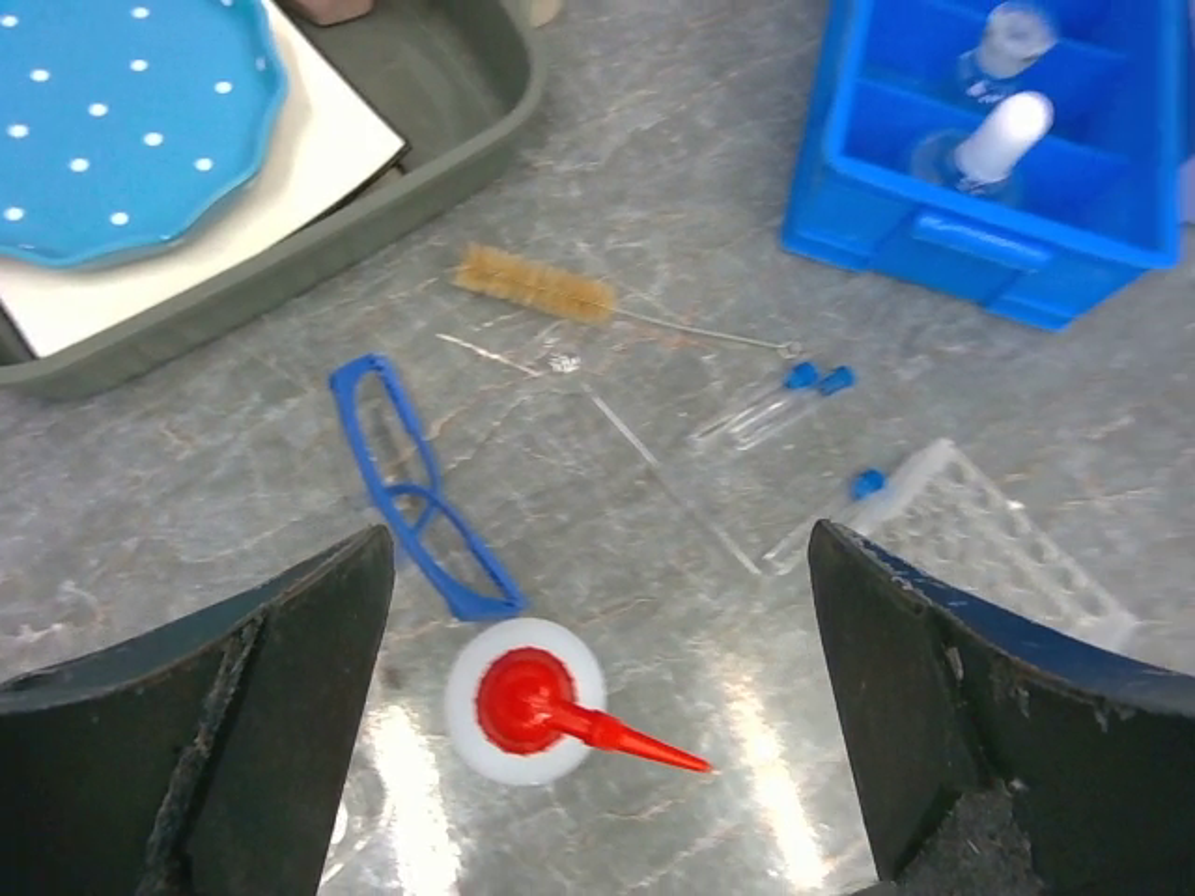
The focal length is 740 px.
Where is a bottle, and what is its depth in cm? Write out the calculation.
Pixel: (1018, 32)
Endpoints: (982, 35), (1024, 70)
Size in the image = √((1024 - 982)² + (70 - 35)²) = 55 px
True size ≈ 3.1 cm
Distance from the camera = focal length · true size / size in the image = 740 · 3.1 / 55 = 41.7 cm
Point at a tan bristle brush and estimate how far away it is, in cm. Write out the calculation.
Pixel: (492, 271)
Endpoints: (461, 263), (794, 359)
Size in the image = √((794 - 461)² + (359 - 263)²) = 347 px
True size ≈ 20.0 cm
Distance from the camera = focal length · true size / size in the image = 740 · 20.0 / 347 = 42.7 cm
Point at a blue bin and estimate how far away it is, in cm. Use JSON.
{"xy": [882, 223], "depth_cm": 40.9}
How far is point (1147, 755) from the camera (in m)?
0.057
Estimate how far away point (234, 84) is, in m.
0.381
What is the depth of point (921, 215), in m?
0.391
